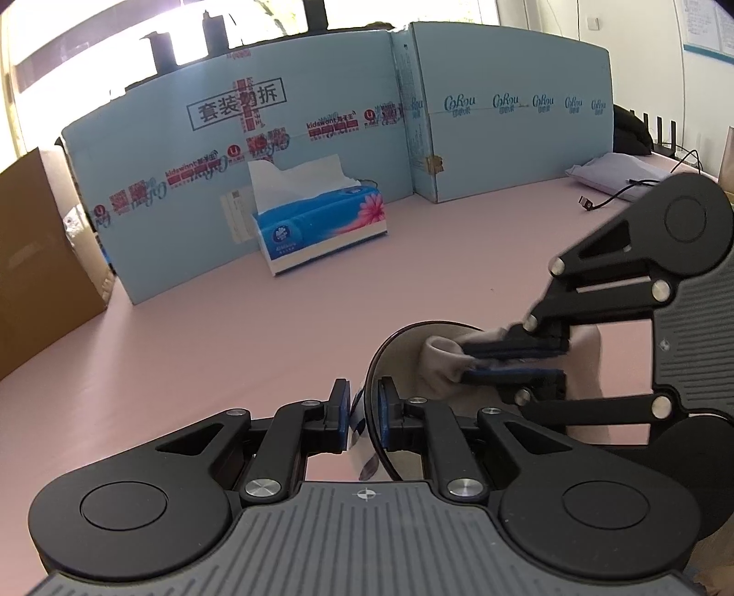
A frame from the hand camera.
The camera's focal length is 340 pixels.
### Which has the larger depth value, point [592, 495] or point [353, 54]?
point [353, 54]

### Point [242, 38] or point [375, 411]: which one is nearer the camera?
point [375, 411]

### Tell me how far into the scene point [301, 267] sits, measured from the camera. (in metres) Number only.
0.40

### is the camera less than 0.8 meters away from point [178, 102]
Yes.

